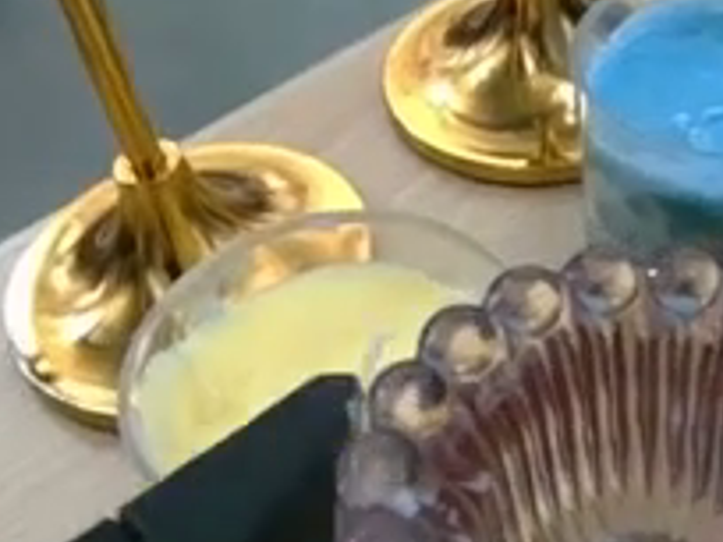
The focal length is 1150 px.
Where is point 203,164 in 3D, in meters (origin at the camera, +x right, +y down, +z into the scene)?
(-0.030, -0.021, 0.227)

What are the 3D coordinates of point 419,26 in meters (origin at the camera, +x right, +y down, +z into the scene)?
(0.014, -0.055, 0.254)

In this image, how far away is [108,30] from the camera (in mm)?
178

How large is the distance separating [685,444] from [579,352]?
1.0 centimetres

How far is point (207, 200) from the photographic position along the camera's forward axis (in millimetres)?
208

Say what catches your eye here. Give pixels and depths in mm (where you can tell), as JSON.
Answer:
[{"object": "yellow candle", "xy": [299, 341], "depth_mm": 157}, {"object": "pink ribbed glass holder", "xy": [653, 533]}]

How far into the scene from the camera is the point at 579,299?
8.0 cm

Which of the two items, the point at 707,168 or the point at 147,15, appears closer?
the point at 707,168

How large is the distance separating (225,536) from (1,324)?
0.158m

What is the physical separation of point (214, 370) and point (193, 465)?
6.6 centimetres

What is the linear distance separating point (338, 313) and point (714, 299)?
87 millimetres

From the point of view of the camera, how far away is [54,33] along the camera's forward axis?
2194mm

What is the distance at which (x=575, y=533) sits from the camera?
0.272 feet

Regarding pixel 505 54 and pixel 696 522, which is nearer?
pixel 696 522

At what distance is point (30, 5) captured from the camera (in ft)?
7.482

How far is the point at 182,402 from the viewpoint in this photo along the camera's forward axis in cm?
14.8

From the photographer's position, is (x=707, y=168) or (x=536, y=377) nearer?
(x=536, y=377)

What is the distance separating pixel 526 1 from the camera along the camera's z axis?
227mm
